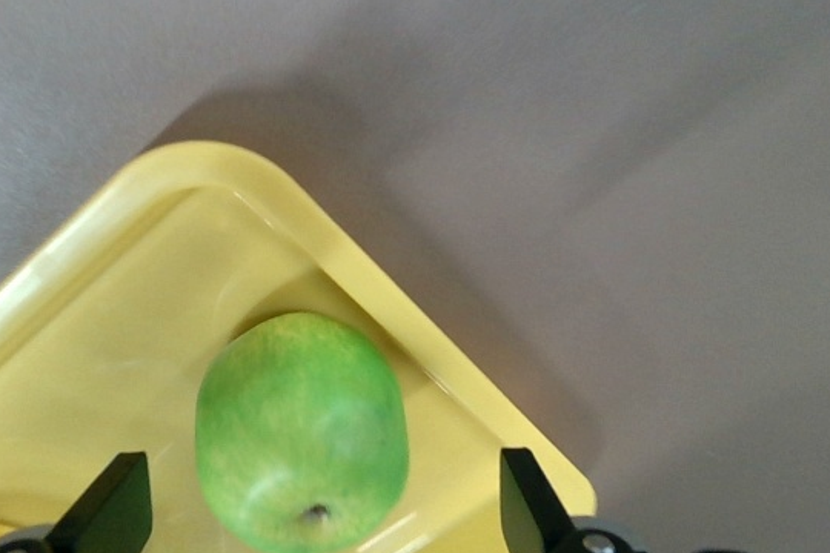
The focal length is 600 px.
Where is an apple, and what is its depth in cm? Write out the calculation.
Pixel: (303, 435)
Edge pixels: (195, 434), (408, 434)
Apparent span = 408 − 195 = 213 px
Real span ≈ 7.2 cm
Distance = focal length × real span / apparent span = 600 × 7.2 / 213 = 20.3 cm
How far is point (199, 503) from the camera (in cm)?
28.1
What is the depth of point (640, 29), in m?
0.205
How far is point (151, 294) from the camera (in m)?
0.228
